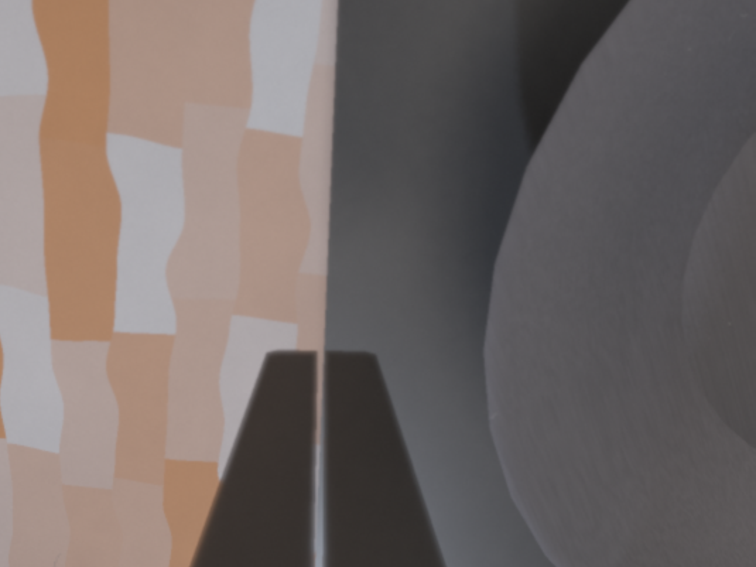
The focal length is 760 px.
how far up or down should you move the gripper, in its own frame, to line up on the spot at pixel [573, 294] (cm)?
0.2 centimetres up
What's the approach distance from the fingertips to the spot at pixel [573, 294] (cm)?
1.8 centimetres
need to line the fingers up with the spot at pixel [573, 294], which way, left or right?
Right
